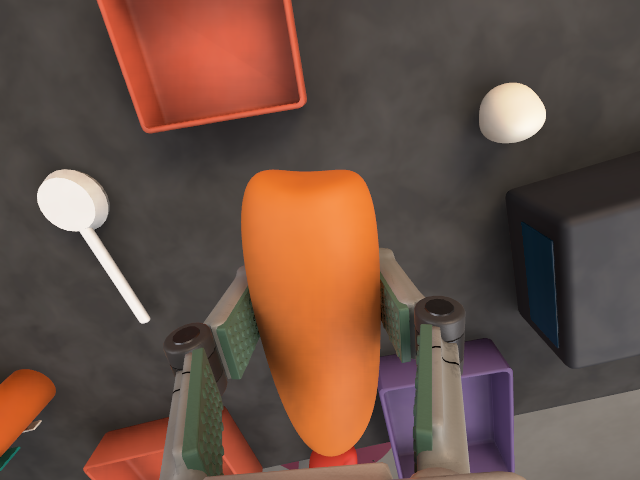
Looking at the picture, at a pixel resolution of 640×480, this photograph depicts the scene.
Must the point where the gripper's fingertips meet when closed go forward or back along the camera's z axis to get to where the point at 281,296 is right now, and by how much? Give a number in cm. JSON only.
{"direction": "back", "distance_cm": 3.9}

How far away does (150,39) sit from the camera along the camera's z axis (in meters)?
0.270

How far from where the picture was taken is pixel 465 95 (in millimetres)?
288

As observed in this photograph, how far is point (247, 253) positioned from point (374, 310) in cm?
5.2

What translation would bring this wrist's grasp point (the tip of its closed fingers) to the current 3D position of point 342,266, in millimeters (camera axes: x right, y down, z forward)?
(9, -14, -45)

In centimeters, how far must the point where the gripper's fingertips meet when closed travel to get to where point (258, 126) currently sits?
19.6

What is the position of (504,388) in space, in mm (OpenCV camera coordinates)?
(202, 163, 369)

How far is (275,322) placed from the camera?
12.3 centimetres

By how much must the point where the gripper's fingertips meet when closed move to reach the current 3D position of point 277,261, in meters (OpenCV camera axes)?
(-0.013, -0.015, -0.042)

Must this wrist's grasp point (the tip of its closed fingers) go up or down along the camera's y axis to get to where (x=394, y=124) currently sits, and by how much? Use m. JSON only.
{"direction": "up", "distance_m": 0.125}

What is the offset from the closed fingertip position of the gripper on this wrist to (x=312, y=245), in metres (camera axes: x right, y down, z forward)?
(-0.001, -0.021, -0.047)

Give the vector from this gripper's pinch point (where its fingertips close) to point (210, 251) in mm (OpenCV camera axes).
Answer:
(-112, -11, 192)

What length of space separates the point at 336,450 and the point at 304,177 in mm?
114

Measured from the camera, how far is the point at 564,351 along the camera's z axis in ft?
0.960

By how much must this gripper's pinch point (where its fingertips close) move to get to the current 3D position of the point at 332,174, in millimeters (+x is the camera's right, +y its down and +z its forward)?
(6, -47, -33)

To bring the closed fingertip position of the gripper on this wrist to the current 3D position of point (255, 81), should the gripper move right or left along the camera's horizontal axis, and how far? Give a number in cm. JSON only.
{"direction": "left", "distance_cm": 5.3}

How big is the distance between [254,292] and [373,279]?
0.147ft

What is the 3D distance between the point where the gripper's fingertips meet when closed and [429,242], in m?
0.219

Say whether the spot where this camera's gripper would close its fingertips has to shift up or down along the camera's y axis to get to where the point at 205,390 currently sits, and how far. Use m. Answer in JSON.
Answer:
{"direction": "down", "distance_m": 0.020}

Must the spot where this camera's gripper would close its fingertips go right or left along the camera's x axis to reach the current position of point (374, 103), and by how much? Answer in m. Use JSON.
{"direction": "right", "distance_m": 0.048}
